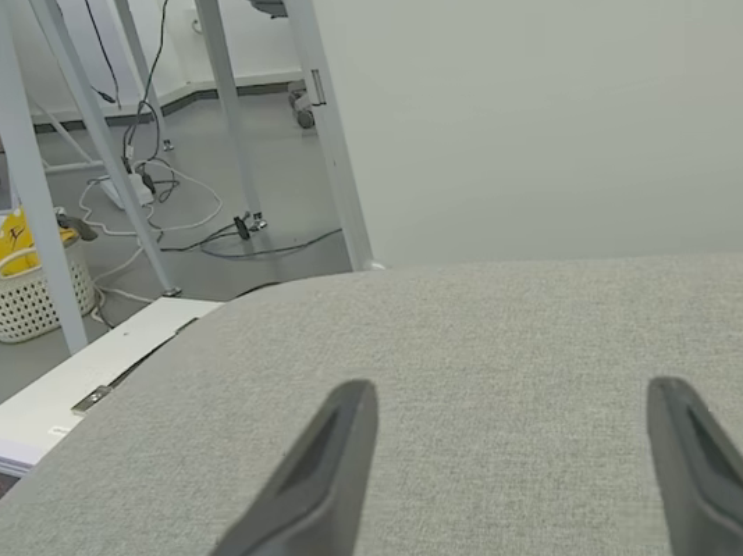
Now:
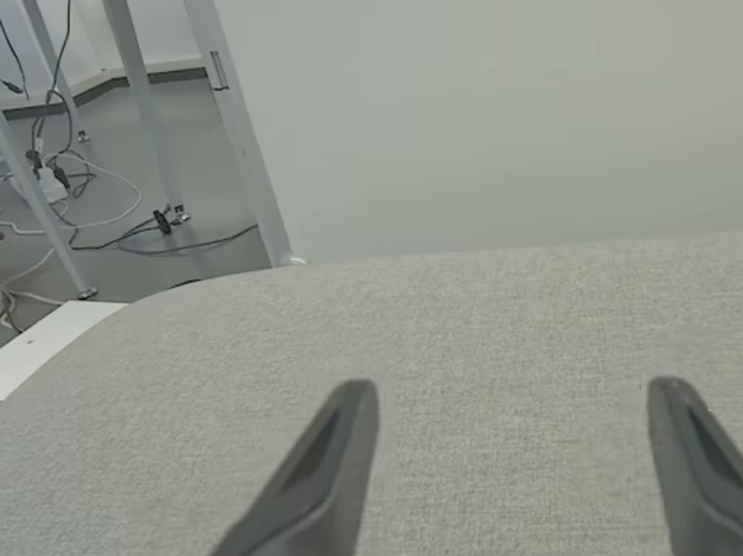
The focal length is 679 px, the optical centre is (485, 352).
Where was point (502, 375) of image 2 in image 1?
[589, 372]
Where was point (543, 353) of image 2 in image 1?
[626, 354]
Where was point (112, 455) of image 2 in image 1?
[234, 427]
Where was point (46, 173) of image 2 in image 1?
[135, 178]
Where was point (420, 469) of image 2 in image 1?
[515, 450]
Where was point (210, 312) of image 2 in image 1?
[313, 307]
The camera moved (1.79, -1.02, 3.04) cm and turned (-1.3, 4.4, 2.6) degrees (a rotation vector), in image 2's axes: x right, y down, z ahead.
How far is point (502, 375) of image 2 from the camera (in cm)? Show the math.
Match in image 1: (589, 372)
Lens distortion: small
Without the rotation = (589, 372) rotated by (1.3, -4.4, -2.6) degrees = (537, 353)
Parallax in x = 537 - 502 = 35 px
Pixels from centre = 537 - 485 = 52 px
Depth = (focal length × move right - pixels from centre × move ahead) / parallax = (679 × 1.79 - 52 × 3.04) / 35 = (1215.41 - 158.08) / 35 = 1057.33 / 35 = 30.2 cm
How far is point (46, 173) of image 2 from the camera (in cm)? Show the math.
Match in image 1: (135, 178)
Lens distortion: too large to triangulate
Depth ≈ 185.2 cm
